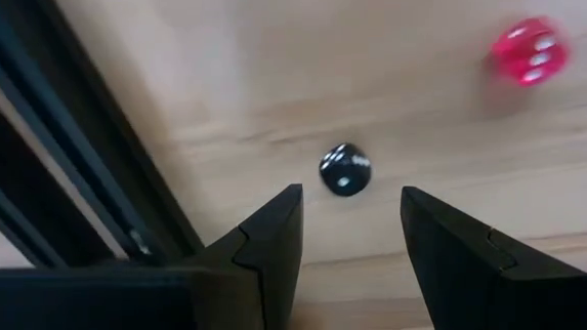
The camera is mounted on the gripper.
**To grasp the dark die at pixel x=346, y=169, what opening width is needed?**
1.9 cm.

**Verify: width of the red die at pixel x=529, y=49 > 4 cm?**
No.

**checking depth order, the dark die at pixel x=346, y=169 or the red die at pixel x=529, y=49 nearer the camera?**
The red die.

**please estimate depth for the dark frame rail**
12.0 cm.

